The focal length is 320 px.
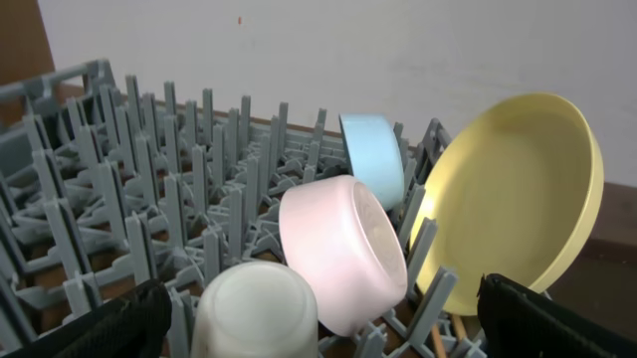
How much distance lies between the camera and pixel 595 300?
1.118ft

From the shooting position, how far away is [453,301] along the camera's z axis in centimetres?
24.7

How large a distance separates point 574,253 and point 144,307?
0.21 metres

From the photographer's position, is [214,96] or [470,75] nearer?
[470,75]

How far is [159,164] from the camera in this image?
40.3 centimetres

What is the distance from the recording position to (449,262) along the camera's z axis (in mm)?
288

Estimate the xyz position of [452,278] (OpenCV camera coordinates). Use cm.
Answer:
(8.6, 6.5, 21.1)

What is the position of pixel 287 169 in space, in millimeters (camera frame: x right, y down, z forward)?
(-47, -14, 453)

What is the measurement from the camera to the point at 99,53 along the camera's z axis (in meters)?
0.58

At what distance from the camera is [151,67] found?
58.1 centimetres

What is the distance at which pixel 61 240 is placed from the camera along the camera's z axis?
0.723 feet

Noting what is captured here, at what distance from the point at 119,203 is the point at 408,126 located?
0.48 meters

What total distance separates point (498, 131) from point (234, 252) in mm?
263

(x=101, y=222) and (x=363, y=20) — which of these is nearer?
(x=101, y=222)

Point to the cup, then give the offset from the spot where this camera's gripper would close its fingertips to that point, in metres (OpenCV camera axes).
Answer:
(257, 313), offset (-0.028, 0.028, 0.053)

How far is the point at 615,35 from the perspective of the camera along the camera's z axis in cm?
50.0

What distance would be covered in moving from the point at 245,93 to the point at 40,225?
1.238 feet

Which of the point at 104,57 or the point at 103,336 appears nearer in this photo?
the point at 103,336
